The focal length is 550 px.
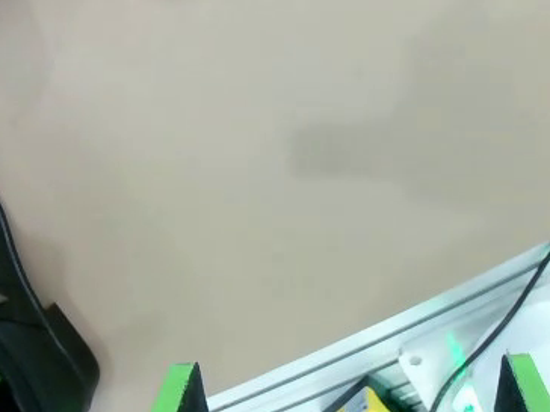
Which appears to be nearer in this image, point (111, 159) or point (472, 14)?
point (472, 14)

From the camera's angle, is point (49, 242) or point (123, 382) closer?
point (49, 242)

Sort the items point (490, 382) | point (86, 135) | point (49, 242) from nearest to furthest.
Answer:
point (86, 135) → point (49, 242) → point (490, 382)

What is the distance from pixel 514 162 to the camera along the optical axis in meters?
0.313

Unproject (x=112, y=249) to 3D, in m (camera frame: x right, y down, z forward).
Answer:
(-0.109, 0.029, 0.357)

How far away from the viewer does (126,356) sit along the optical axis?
384 millimetres

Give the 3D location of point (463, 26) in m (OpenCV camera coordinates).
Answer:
(0.105, -0.104, 0.290)

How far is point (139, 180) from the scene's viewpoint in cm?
33.9

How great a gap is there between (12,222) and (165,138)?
133 millimetres

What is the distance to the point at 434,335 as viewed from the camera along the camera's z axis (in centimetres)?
50.0

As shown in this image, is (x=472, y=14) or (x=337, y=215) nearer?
(x=472, y=14)

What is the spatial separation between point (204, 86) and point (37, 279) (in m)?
0.187

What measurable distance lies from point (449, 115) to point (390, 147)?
4.0cm

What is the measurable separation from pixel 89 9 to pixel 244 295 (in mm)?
206

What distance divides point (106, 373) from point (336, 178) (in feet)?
0.746

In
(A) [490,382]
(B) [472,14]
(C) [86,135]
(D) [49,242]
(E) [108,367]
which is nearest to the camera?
(B) [472,14]

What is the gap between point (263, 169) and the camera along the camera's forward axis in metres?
0.329

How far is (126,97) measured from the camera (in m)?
0.323

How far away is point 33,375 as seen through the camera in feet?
1.059

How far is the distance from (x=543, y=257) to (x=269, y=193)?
28.6 centimetres

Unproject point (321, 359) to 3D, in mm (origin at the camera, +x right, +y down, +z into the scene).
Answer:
(44, 152, 529)

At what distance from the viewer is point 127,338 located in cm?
37.9

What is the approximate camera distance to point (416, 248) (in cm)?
33.7
